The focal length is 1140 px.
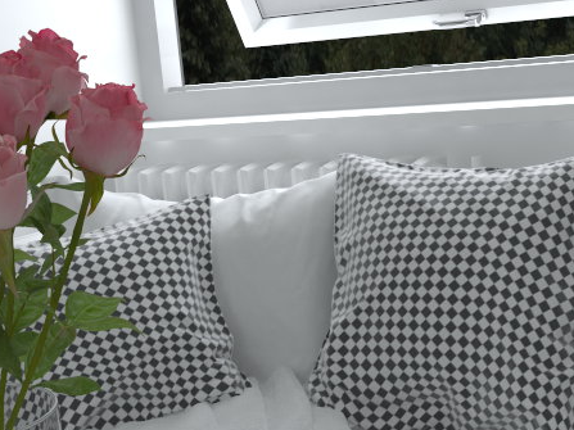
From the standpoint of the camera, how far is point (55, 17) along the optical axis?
8.20 feet

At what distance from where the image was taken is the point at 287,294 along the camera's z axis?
196 cm

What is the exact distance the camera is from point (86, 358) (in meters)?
1.81

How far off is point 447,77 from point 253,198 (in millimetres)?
560

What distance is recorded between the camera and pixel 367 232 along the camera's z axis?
1864 mm

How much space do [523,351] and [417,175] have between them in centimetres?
39

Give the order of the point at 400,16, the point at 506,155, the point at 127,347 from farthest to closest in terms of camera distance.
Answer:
the point at 400,16 > the point at 506,155 > the point at 127,347

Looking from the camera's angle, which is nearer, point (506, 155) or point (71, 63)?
point (71, 63)

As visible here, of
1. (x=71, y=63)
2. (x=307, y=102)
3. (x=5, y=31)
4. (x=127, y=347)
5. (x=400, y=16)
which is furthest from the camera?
(x=400, y=16)

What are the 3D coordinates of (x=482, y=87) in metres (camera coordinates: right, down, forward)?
(0.40, -0.26, 2.35)

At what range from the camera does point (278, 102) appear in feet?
8.49

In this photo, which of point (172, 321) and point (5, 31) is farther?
point (5, 31)

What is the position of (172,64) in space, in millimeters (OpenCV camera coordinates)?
(-277, -363, 2768)

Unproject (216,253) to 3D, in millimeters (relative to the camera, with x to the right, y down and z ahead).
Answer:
(-124, 68, 1993)

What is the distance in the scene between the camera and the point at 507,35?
6645 mm

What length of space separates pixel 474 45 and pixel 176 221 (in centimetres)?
508

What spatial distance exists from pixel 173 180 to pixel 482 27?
462 cm

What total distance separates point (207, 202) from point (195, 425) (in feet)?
1.40

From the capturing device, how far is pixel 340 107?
251cm

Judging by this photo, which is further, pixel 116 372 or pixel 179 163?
pixel 179 163

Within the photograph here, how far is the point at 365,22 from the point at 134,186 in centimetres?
76

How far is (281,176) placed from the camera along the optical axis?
7.59 feet

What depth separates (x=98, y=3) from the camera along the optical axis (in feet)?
8.61
